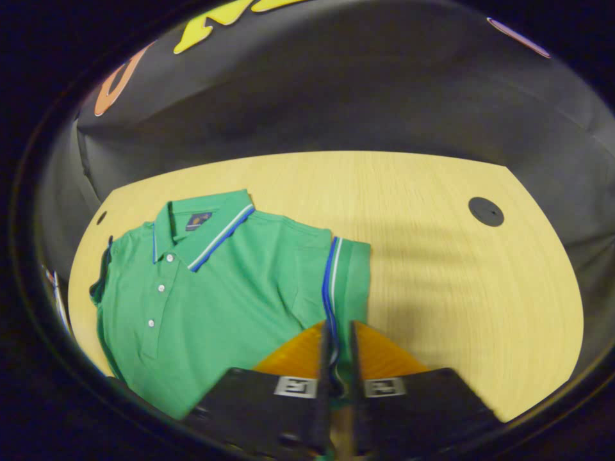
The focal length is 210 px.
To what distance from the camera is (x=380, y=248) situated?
18.1cm

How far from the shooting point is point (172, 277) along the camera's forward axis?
19.2cm

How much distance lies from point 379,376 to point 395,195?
21.7cm

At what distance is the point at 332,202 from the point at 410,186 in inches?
4.24

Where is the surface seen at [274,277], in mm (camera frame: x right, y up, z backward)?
(-30, -47, -178)

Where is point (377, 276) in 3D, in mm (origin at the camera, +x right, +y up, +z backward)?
(58, -44, -162)

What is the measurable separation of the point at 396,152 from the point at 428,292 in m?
0.27

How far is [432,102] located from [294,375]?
1.248 feet

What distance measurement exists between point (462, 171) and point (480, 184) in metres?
0.04

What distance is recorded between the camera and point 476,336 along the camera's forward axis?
10.1 cm

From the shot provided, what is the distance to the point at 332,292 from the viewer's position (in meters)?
0.16

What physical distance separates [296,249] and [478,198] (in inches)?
9.87

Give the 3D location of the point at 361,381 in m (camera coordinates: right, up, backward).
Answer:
(0.019, -0.070, -0.060)

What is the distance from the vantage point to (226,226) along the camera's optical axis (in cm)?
22.4

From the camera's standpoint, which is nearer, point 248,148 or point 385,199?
point 385,199

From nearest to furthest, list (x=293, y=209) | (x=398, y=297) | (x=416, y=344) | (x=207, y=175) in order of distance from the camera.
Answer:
(x=416, y=344) < (x=398, y=297) < (x=293, y=209) < (x=207, y=175)

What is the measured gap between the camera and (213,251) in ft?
0.68

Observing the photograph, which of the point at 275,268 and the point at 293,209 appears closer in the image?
the point at 275,268

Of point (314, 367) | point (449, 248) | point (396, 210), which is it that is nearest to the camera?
point (314, 367)

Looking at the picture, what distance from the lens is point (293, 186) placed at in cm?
26.5

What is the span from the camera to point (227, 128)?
1.076 feet

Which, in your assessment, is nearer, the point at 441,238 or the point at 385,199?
the point at 441,238

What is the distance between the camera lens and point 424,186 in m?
0.23
